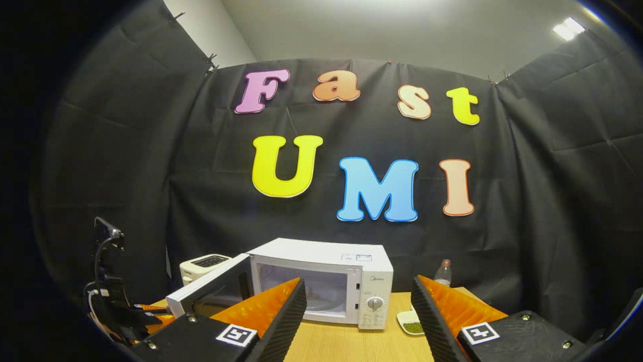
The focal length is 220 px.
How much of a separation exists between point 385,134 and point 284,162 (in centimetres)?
48.0

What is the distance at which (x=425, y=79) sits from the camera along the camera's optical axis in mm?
979

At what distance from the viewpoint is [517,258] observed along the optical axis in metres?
0.635

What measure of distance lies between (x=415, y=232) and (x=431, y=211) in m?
0.128

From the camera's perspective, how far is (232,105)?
104.9cm

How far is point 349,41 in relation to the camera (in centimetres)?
189.0

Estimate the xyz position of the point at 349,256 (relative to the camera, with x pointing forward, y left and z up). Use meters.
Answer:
(0.603, -0.079, -0.257)

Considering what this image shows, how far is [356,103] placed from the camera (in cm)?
97.6

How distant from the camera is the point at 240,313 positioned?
0.307 ft

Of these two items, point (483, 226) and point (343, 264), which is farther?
point (483, 226)

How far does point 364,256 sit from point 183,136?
1.195m

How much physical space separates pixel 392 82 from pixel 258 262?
111.1 cm

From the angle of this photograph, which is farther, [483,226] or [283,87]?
[283,87]

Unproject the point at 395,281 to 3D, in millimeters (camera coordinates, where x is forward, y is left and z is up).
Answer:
(794, -309, -500)

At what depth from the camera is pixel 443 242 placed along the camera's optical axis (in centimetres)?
79.7

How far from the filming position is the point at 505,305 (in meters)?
0.565

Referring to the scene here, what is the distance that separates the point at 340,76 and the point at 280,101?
13.84 inches

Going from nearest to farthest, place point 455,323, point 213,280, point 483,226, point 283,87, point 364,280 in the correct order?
1. point 455,323
2. point 213,280
3. point 364,280
4. point 483,226
5. point 283,87

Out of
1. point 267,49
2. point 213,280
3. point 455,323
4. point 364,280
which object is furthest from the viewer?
point 267,49

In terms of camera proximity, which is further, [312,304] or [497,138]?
[497,138]

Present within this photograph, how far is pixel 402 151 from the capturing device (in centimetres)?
90.6

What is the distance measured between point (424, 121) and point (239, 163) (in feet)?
3.018

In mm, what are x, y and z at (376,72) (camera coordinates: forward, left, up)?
(1011, -273, 685)
